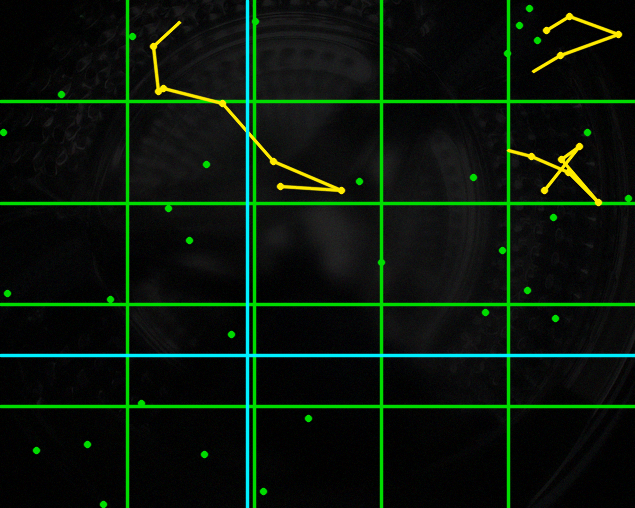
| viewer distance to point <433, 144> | 0.153 metres |
